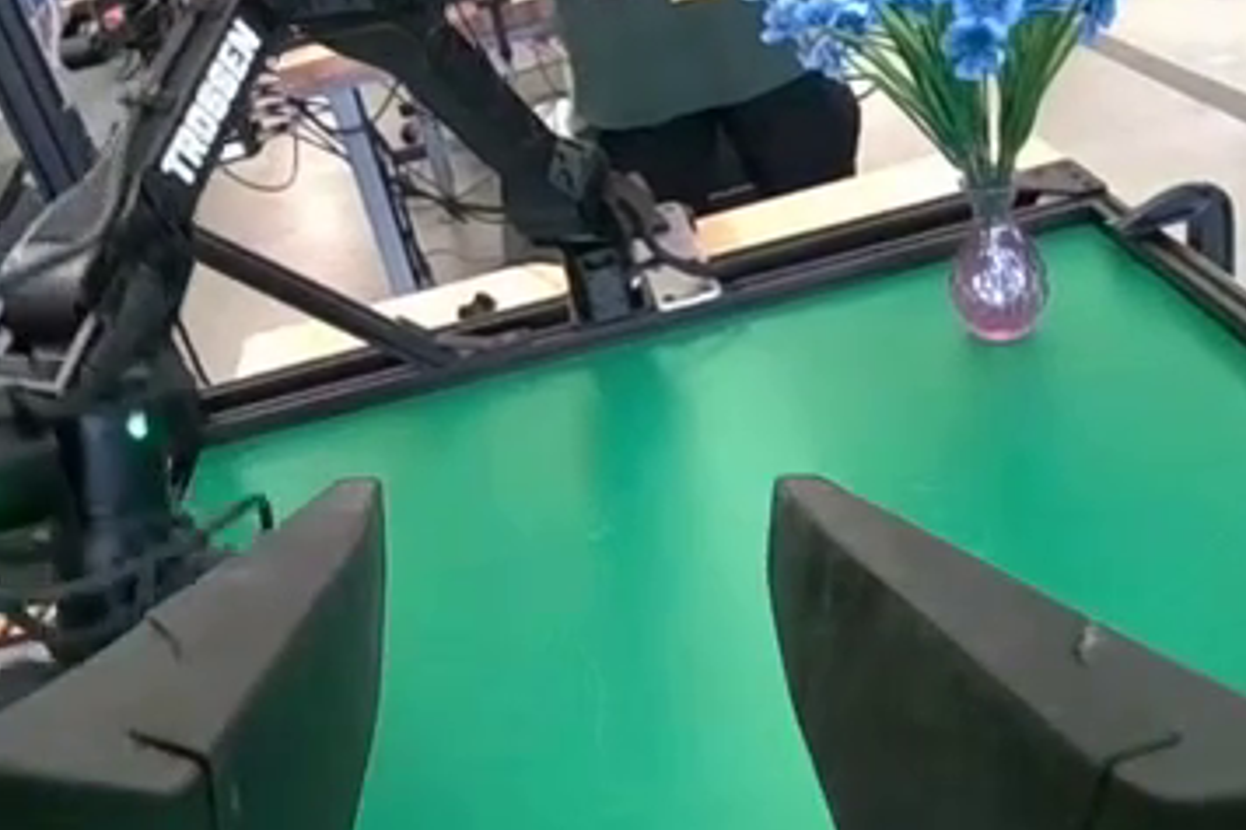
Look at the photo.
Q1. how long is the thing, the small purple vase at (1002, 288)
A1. I make the small purple vase at (1002, 288) about 4.1 inches.

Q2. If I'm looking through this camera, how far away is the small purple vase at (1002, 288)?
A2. About 29.0 inches.

